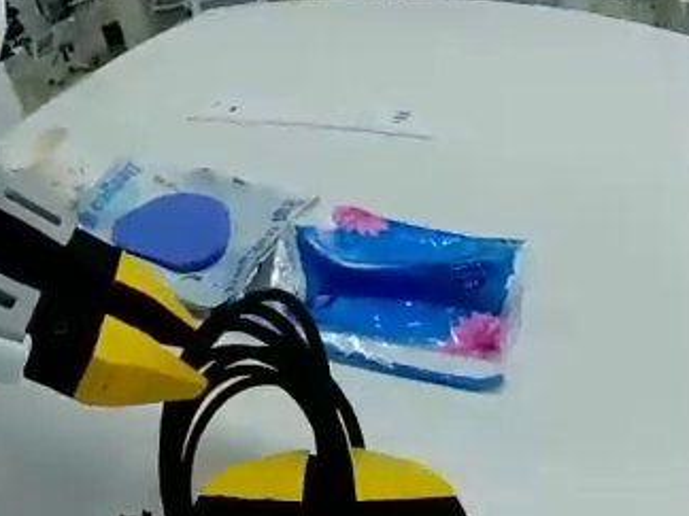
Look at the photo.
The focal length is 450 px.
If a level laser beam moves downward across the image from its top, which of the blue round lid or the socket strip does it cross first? the socket strip
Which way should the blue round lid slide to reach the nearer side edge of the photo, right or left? left
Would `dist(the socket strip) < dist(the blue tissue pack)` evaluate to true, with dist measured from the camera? no
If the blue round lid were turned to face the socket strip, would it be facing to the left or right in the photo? right
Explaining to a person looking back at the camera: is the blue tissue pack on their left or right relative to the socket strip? left
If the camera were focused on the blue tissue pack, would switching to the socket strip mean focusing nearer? no
